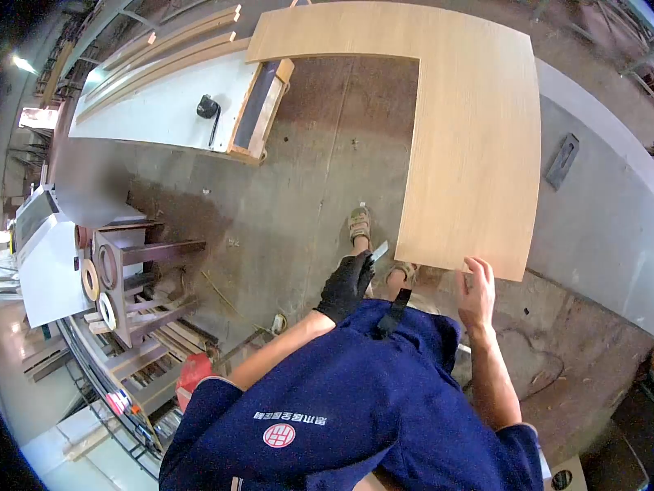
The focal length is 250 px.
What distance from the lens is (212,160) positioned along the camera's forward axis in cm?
157.3

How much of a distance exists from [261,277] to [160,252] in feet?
3.19

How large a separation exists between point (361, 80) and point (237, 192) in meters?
1.04

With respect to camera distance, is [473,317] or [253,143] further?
[253,143]

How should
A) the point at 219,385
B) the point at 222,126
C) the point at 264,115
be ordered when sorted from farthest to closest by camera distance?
the point at 264,115 > the point at 222,126 > the point at 219,385

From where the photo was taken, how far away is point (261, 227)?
1.52 meters

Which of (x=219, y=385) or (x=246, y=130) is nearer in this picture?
(x=219, y=385)

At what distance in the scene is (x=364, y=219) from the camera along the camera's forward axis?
51.10 inches

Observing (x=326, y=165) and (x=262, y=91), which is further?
(x=326, y=165)

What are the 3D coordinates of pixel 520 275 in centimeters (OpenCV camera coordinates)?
(45.2, 7.1, 46.3)

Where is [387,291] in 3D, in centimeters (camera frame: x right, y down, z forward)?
(31.3, 24.0, 128.2)

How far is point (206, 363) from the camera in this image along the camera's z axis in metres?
1.07

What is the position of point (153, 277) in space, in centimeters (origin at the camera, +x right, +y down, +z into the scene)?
(-149.4, 26.8, 177.3)

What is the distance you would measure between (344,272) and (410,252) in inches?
5.83

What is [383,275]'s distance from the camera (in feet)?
4.35

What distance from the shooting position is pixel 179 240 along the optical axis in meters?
1.70

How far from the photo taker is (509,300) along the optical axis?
1.17m

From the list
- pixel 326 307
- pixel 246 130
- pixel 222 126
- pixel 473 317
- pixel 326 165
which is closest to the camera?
pixel 473 317

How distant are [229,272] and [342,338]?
4.672 feet

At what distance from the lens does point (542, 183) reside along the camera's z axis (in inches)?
16.43

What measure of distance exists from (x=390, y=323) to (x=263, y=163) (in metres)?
1.28

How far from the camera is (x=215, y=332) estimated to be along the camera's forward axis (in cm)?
168.6

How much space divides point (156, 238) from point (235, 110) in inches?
65.11
